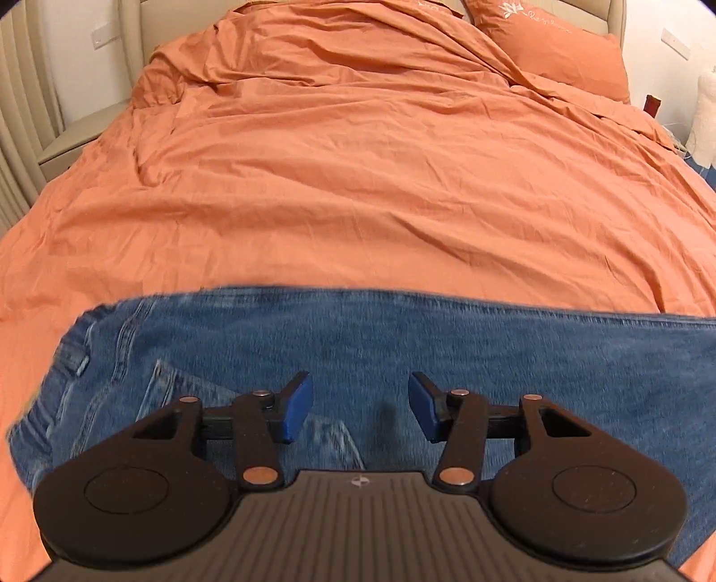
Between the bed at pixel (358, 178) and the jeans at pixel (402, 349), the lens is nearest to the jeans.
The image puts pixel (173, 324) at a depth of 201 mm.
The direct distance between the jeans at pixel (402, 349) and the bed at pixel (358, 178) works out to 220 mm.
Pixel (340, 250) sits 283 mm from the camera.
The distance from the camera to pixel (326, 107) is 458 mm.
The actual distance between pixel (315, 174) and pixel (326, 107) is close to 193 mm.
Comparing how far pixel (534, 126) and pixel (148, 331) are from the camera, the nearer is pixel (148, 331).
